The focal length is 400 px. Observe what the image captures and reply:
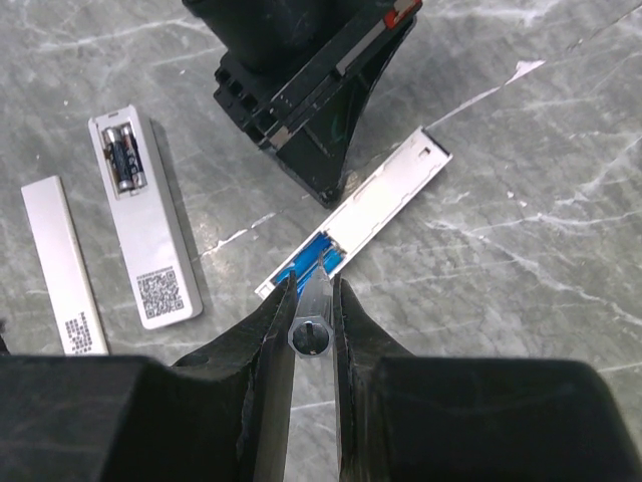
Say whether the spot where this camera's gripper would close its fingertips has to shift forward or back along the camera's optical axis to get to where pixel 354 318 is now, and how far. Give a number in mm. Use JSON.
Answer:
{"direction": "back", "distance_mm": 48}

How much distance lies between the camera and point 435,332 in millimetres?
265

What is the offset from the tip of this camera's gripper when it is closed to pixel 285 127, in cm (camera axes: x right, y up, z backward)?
(-1.4, 6.8, -2.5)

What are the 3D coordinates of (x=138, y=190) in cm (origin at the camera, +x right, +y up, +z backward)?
(-12.6, 3.2, -26.1)

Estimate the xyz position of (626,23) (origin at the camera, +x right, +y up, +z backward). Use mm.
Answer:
(209, 150, -273)

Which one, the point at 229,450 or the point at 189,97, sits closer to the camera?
the point at 229,450

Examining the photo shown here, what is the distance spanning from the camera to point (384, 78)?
0.913ft

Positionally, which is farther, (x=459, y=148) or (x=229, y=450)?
(x=459, y=148)

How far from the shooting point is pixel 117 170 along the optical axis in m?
0.263

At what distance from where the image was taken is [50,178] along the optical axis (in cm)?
28.0

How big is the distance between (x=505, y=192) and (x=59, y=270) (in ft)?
1.035

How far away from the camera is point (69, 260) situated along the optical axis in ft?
0.904

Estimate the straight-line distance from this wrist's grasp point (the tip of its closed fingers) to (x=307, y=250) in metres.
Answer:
0.106

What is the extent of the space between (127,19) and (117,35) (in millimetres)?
14

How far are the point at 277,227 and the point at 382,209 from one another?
7.4 cm

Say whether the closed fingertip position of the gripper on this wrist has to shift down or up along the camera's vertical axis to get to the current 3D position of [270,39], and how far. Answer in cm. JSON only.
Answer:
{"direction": "up", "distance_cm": 10.2}

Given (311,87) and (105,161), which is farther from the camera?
(105,161)

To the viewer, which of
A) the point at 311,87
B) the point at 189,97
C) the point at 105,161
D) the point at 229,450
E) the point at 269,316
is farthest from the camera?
the point at 189,97

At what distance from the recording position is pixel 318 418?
26.4cm

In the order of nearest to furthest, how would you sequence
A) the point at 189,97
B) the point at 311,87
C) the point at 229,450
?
the point at 229,450 < the point at 311,87 < the point at 189,97

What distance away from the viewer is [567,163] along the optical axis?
0.881ft

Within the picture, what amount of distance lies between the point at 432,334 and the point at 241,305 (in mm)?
132

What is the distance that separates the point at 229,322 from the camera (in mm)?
271

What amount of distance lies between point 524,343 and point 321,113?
0.199m

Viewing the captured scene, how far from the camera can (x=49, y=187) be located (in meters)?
0.280

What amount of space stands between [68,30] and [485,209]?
0.331 meters

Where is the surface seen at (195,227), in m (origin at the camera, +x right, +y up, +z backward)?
(-0.094, 0.008, -0.277)
